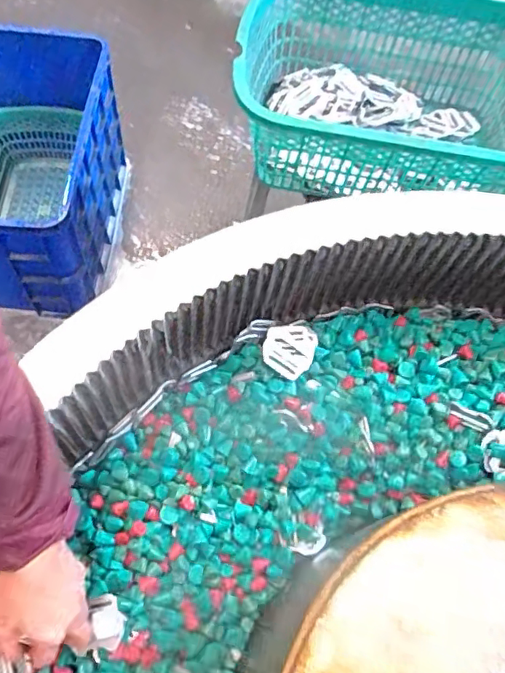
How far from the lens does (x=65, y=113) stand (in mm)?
1544

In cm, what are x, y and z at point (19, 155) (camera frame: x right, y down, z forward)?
(-71.2, -54.4, 159.9)

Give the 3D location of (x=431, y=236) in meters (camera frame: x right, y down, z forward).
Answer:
(0.185, -0.101, 0.577)

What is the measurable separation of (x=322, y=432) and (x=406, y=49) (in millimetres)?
661

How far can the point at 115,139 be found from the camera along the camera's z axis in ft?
5.00

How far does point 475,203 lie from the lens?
1.946 ft

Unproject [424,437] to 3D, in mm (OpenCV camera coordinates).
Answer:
(192, 116, 599)

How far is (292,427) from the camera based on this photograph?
22.94 inches

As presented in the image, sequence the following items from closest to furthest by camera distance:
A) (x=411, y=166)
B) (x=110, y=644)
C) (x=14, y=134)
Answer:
(x=110, y=644) → (x=411, y=166) → (x=14, y=134)

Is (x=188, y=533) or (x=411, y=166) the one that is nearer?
(x=188, y=533)

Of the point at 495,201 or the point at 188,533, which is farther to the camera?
the point at 495,201

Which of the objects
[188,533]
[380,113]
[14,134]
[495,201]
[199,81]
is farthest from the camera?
[199,81]

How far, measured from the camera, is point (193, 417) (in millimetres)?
590

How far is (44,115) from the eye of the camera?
1.54 meters

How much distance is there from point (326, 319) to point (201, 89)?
1492mm

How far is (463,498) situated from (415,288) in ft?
1.00

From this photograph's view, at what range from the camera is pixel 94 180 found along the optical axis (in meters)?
1.36

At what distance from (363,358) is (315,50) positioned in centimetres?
58.5

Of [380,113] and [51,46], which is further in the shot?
[51,46]

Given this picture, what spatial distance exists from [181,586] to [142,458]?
13.9 centimetres

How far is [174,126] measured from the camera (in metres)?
1.82

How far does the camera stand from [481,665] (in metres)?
0.38

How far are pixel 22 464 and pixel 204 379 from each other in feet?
0.96
